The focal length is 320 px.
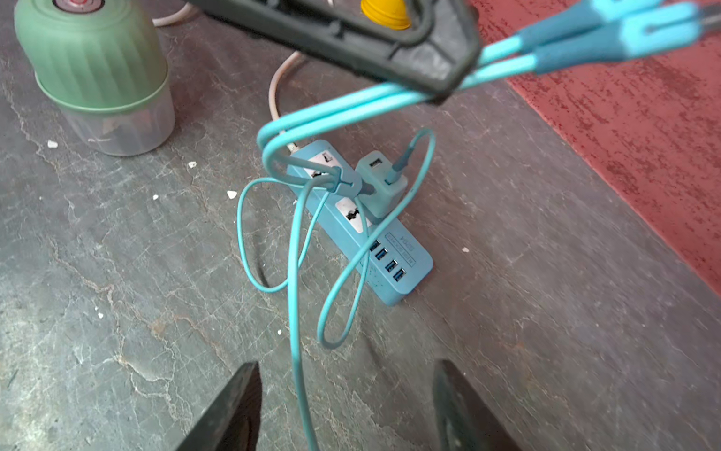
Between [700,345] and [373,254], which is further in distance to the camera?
[700,345]

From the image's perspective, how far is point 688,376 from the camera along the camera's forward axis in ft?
1.131

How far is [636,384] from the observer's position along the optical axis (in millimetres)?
324

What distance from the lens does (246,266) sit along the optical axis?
264 mm

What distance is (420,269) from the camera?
27.7 cm

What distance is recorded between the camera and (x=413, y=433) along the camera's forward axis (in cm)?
24.8

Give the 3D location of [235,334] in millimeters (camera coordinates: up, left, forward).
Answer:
(-77, 96, 242)

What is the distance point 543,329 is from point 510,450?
29.7 cm

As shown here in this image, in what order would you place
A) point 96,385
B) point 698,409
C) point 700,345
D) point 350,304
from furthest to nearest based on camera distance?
point 700,345 → point 698,409 → point 350,304 → point 96,385

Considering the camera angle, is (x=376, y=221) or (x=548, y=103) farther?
(x=548, y=103)

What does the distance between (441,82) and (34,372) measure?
0.285m

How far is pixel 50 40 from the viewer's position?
187 mm

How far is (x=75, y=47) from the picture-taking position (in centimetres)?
19.2

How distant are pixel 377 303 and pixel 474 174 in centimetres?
20.9

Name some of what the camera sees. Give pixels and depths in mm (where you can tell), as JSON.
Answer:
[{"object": "power strip", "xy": [404, 262], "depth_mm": 275}, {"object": "teal cable", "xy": [365, 110]}, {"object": "loose strand", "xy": [294, 317]}]

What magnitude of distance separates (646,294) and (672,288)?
0.049 meters

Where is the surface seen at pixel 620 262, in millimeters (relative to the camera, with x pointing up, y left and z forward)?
(-39, -309, 395)

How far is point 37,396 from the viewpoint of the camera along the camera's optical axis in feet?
0.636
